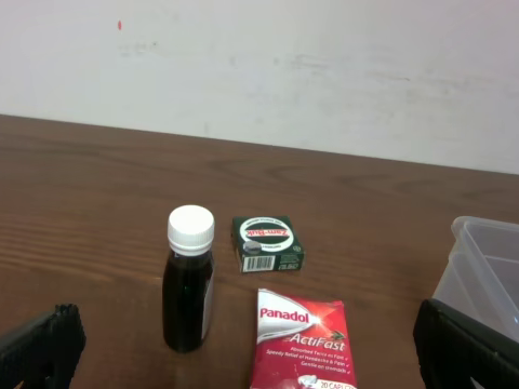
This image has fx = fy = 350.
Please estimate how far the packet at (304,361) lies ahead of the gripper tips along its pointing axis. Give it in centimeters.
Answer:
The packet at (304,361) is 9.0 cm ahead.
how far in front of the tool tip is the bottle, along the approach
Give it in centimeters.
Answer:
11.2 cm ahead.
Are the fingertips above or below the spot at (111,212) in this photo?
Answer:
The fingertips appear below the spot at (111,212) in the photo.
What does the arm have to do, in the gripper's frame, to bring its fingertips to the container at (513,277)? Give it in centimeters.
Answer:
It's 24.6 cm right, 13.2 cm down and 17.9 cm forward in the gripper's frame.
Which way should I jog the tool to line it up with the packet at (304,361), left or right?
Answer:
Going by the photo, right.
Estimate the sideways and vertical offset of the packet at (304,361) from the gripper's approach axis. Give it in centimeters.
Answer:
The sideways and vertical offset from the gripper's axis to the packet at (304,361) is 4.3 cm right and 13.0 cm down.
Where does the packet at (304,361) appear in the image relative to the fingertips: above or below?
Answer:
In the image, the packet at (304,361) is below the fingertips.
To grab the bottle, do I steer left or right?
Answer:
Left!
